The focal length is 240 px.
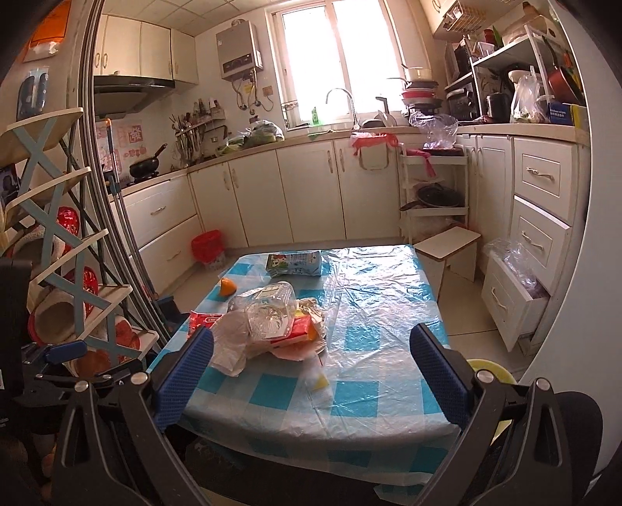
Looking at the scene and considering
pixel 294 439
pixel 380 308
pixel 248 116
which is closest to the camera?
pixel 294 439

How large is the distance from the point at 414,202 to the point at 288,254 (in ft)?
2.96

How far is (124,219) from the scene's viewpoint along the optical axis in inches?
29.21

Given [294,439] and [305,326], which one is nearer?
[294,439]

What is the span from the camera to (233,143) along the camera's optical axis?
1.48m

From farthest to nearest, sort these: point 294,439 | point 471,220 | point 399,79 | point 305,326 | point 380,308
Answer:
point 399,79 → point 471,220 → point 380,308 → point 305,326 → point 294,439

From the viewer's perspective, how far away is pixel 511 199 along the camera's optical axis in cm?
64.0

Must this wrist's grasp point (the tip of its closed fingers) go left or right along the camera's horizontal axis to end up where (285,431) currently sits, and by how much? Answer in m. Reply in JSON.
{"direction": "left", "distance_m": 0.031}

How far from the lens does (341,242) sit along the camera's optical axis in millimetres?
1607

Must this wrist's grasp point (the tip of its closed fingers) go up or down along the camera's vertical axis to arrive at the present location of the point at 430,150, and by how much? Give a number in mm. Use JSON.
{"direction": "up", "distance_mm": 596}

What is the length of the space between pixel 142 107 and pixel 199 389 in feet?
7.54

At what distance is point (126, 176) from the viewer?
146.3 centimetres

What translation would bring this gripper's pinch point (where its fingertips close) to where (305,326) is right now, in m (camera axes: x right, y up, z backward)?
(-0.009, -0.055, -0.197)

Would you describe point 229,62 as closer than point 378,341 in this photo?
No

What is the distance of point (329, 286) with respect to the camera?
1.668 feet

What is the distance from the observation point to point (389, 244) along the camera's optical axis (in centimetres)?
151.8

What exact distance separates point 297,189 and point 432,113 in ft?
3.79

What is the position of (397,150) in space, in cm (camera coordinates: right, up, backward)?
(49.5, 62.8, -119.6)

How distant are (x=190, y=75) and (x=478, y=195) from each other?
2.51m

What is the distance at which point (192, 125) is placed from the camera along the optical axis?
1.77 m

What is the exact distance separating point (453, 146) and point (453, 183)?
0.31 metres

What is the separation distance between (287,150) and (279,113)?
65.9cm

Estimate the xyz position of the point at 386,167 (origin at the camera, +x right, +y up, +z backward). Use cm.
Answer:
(45.0, 55.5, -129.8)

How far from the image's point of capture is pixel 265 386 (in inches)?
11.75

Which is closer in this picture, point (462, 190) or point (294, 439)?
point (294, 439)

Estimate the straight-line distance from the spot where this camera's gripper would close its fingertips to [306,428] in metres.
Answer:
0.19

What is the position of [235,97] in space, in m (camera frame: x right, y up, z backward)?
(-0.671, 1.462, -1.696)
